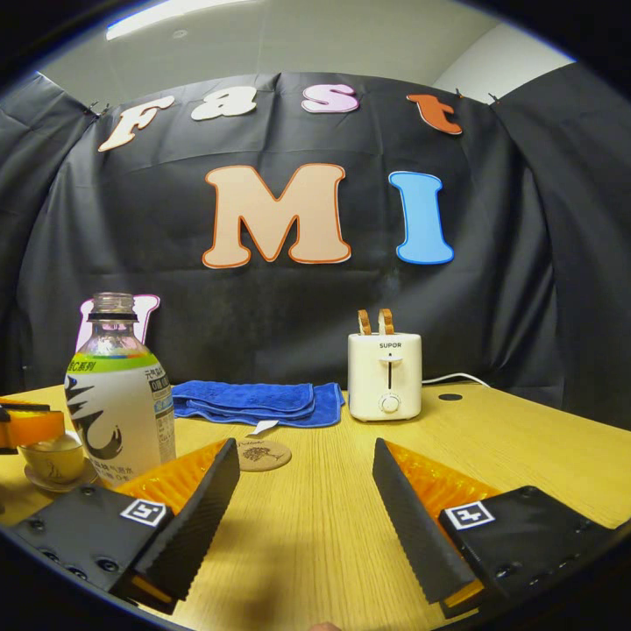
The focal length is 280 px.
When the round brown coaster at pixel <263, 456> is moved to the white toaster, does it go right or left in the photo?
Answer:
right
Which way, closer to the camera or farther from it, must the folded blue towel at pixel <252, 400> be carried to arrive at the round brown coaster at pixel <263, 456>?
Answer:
closer
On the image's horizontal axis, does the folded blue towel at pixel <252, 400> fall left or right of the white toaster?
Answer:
left
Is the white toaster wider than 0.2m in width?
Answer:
no
